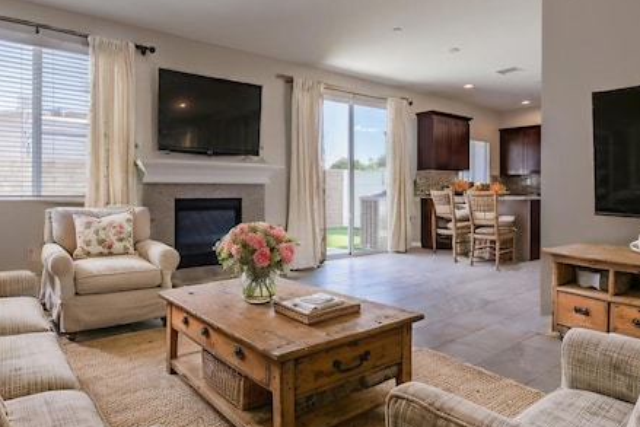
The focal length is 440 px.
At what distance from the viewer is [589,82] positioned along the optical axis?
2.97 meters

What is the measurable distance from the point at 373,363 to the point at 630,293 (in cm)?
188

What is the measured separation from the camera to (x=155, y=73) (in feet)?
14.6

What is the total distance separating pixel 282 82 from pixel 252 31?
113cm

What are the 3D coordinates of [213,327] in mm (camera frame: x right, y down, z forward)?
(-469, 493, 1948)

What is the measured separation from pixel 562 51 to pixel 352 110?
3.81 m

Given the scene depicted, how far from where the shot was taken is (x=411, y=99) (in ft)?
24.3

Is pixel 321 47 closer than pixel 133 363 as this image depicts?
No

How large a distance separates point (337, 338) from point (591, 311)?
1.93 m

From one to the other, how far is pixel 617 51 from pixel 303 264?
3955 millimetres

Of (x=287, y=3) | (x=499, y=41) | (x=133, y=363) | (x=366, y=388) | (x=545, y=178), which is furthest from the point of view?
(x=499, y=41)

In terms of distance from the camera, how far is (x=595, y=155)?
9.67 feet

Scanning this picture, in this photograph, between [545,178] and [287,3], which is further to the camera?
[287,3]

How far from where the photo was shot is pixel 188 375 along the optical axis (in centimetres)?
226

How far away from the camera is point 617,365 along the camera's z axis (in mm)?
1432

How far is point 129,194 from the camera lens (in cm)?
423

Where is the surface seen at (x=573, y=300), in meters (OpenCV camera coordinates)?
(1.61, 0.55, 2.93)

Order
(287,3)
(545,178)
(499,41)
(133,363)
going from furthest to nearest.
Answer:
(499,41) > (287,3) > (545,178) > (133,363)

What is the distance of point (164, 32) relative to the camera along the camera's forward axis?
4453 mm

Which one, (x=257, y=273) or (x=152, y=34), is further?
(x=152, y=34)

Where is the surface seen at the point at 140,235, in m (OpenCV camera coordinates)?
(-1.53, 0.18, 3.72)

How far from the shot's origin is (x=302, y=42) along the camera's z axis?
15.9ft

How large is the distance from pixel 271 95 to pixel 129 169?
81.0 inches
